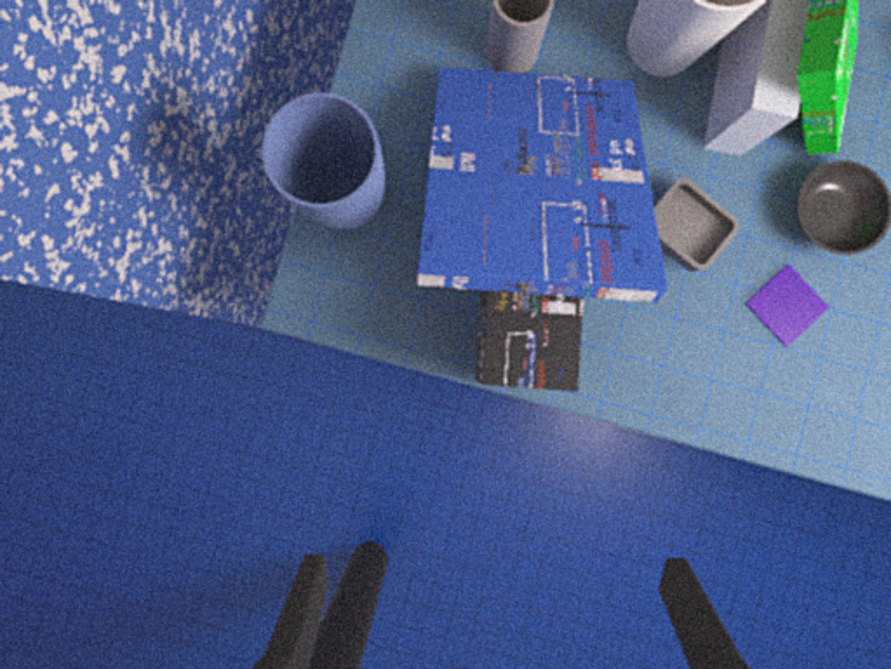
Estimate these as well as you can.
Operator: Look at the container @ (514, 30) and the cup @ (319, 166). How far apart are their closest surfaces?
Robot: 138 mm
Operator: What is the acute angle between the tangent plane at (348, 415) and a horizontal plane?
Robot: 0 degrees
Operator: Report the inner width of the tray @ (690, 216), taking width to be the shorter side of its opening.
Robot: 48 mm
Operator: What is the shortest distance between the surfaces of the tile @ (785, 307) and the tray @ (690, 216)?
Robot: 49 mm
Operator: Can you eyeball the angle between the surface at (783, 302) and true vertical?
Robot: 90 degrees
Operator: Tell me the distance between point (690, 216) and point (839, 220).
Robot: 132 mm
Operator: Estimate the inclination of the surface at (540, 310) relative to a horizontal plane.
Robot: 0 degrees
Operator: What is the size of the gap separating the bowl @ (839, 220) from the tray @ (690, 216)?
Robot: 48 mm
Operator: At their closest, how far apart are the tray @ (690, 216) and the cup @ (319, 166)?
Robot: 225 mm
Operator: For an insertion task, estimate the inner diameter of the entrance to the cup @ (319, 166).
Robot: 73 mm
